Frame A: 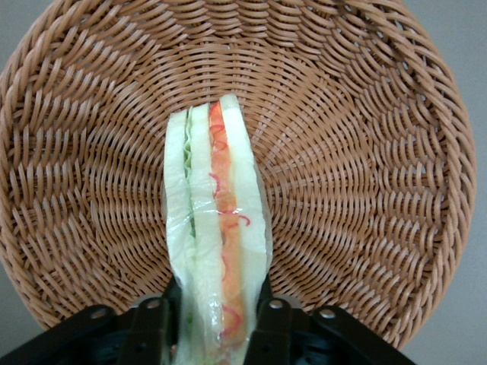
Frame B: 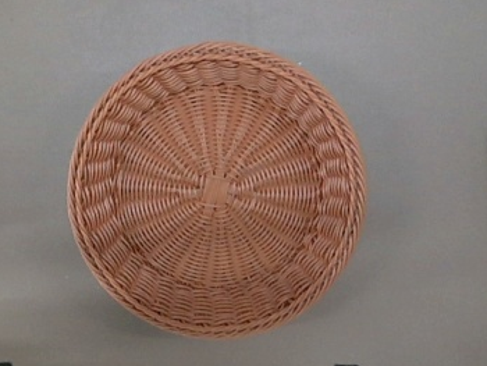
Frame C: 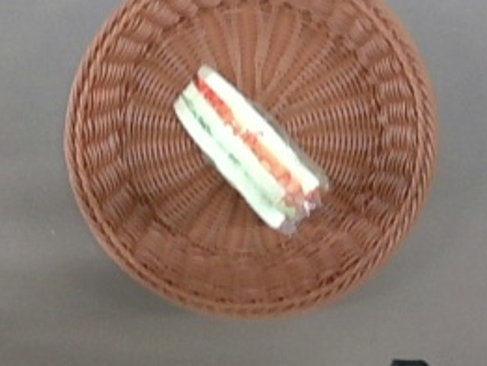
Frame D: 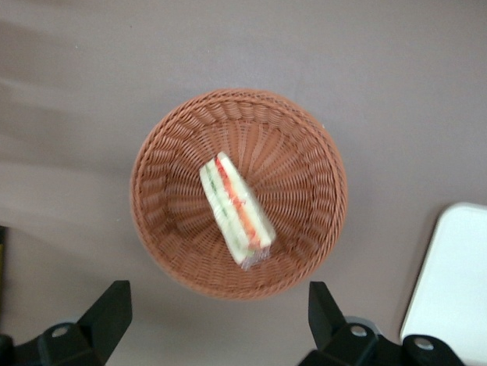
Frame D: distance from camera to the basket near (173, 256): 44 cm
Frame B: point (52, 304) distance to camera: 59 cm
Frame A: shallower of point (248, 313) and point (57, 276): Point (248, 313)
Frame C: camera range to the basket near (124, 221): 60 cm
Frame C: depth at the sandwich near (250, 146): 53 cm
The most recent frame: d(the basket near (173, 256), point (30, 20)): 38 cm
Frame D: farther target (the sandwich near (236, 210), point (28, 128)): Point (28, 128)
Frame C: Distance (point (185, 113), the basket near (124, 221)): 11 cm
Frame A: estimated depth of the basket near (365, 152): 21 cm
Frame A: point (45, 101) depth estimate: 18 cm
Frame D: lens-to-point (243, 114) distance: 42 cm
